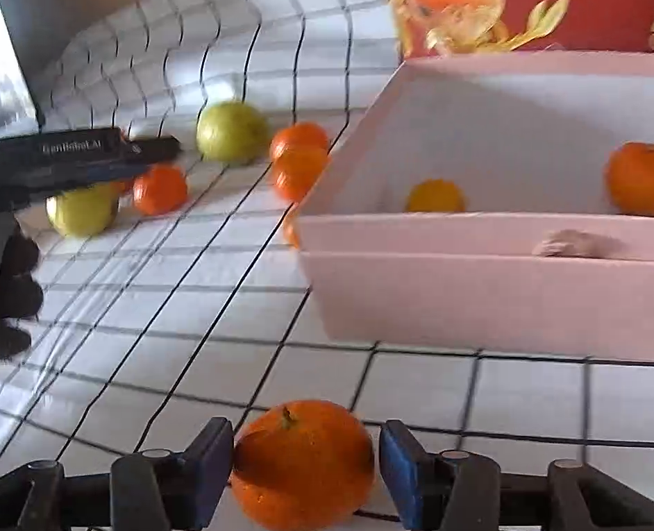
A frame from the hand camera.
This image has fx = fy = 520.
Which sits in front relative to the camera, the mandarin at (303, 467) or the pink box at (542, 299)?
The mandarin is closest.

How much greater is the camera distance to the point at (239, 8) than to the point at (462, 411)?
About 0.295 metres further away.

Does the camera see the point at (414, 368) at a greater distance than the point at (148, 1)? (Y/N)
N

